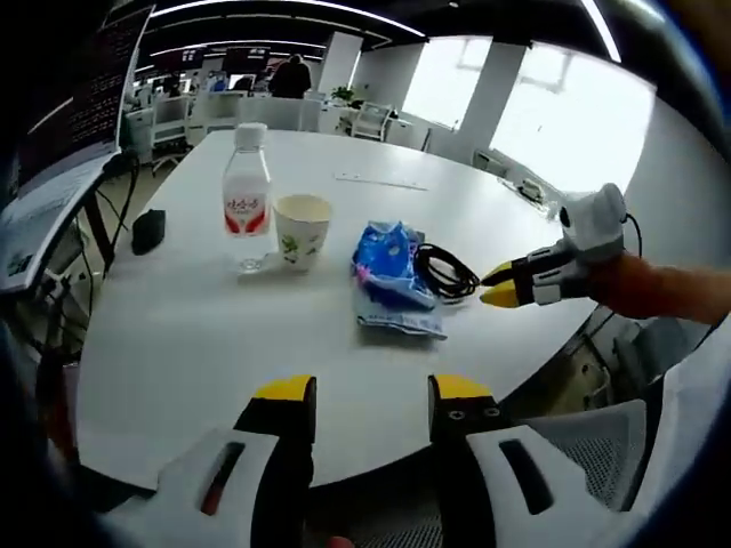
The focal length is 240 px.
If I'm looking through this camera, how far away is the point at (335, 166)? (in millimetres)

644

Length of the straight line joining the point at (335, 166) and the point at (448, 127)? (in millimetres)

3320

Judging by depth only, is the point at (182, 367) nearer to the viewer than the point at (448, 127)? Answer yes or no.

Yes.

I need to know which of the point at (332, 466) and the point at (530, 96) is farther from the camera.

point at (530, 96)

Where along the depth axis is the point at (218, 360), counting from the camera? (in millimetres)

184

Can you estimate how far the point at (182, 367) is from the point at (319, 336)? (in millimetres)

149

